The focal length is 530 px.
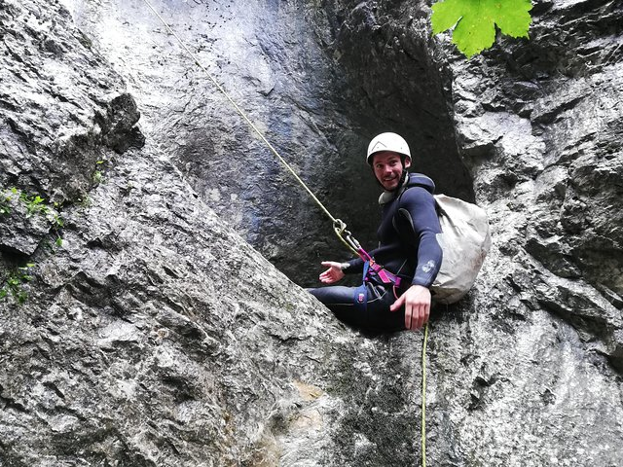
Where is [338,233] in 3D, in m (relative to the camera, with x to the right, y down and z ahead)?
(0.20, 0.00, 3.98)

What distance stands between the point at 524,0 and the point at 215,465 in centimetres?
248

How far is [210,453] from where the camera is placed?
2.68 m

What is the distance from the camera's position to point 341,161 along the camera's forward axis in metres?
6.61

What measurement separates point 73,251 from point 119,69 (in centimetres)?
417

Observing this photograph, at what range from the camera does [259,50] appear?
22.8 feet

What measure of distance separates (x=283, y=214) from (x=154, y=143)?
2402 mm

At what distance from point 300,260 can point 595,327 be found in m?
3.47

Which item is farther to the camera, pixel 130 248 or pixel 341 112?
pixel 341 112

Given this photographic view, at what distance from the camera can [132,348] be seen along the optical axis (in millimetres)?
2718

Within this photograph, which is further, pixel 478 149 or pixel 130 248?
pixel 478 149

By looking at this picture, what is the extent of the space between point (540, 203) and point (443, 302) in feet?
3.39

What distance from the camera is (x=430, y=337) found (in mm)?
3582

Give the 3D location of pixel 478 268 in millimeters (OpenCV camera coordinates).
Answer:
(1098, 227, 3489)

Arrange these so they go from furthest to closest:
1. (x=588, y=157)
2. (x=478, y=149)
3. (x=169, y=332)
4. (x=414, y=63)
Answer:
(x=414, y=63) → (x=478, y=149) → (x=588, y=157) → (x=169, y=332)

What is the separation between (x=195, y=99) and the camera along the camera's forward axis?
634cm

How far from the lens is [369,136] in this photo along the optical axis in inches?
261

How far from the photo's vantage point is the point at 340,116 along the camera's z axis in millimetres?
6742

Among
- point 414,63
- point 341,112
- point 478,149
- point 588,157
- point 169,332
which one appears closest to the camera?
point 169,332

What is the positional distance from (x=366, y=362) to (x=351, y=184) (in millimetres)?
3393

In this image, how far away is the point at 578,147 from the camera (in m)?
3.67

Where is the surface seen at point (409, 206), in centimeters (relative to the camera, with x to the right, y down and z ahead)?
(64, -18, 349)

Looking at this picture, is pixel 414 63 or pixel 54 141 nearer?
pixel 54 141
